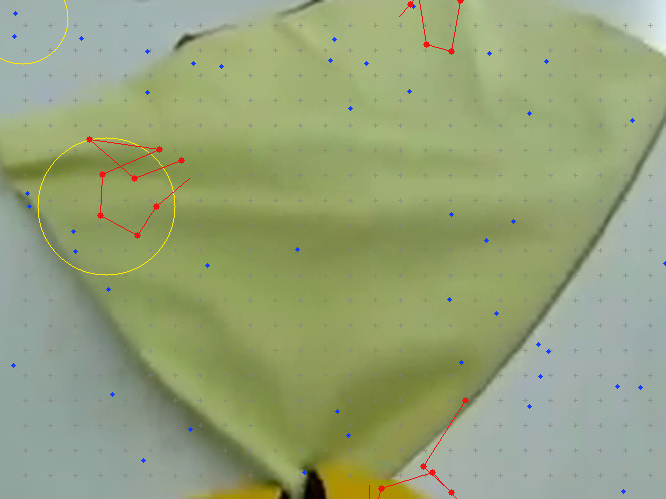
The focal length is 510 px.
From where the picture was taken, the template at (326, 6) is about two hundred ninety-four millimetres away.
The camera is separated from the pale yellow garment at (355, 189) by one hundred eighty-five millimetres.
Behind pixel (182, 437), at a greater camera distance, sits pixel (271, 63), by one hundred seventeen millimetres.
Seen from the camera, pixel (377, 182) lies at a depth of one hundred eighty-eight millimetres.
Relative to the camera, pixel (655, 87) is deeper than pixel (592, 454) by one hundred thirty-nine millimetres.
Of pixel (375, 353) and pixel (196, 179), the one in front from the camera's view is pixel (375, 353).
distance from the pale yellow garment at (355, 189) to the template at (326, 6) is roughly one hundred sixty-nine millimetres
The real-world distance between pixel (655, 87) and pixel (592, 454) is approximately two hundred fifty-one millimetres.
